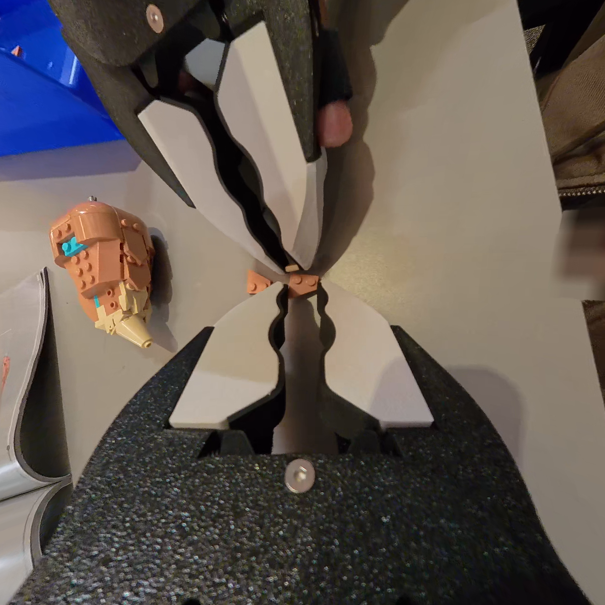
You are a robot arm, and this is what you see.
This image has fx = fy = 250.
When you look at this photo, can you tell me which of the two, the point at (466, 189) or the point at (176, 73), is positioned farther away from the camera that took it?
the point at (466, 189)
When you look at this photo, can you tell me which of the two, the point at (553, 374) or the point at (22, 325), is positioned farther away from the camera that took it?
the point at (22, 325)
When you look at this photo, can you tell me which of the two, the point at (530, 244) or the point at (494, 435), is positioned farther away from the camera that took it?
the point at (530, 244)
